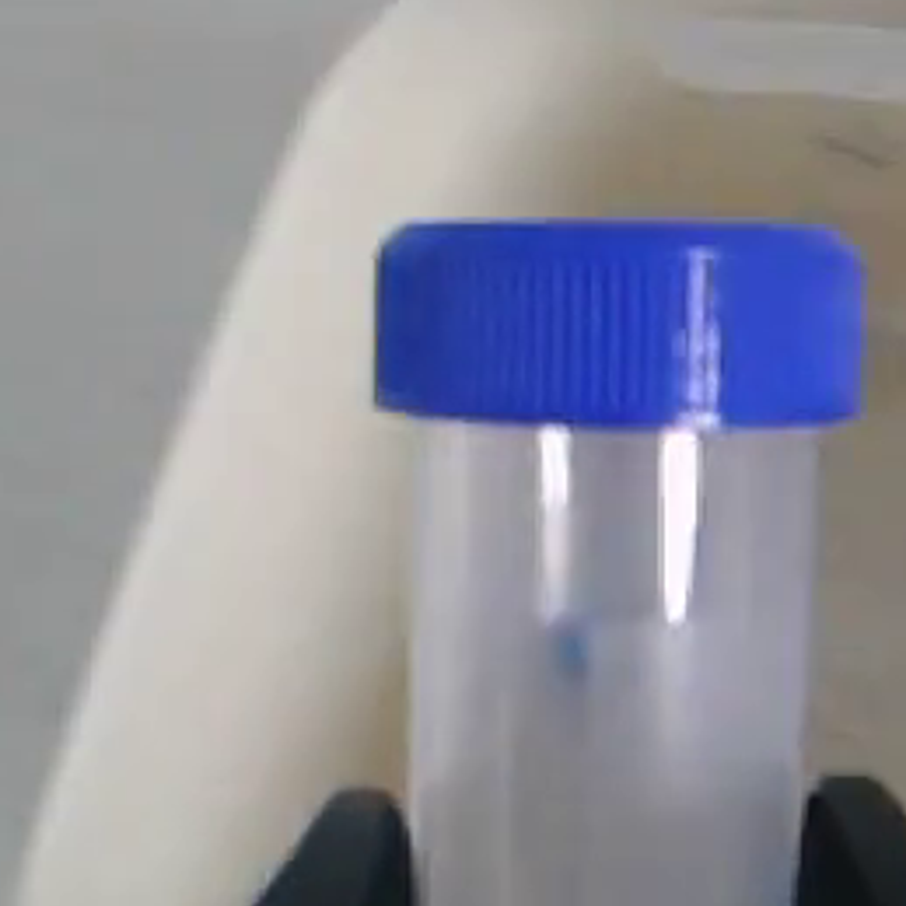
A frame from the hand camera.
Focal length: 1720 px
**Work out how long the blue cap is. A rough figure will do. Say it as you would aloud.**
Three centimetres.

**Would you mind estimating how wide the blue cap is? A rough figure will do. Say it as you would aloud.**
One centimetre.

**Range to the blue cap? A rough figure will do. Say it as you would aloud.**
Ten centimetres.

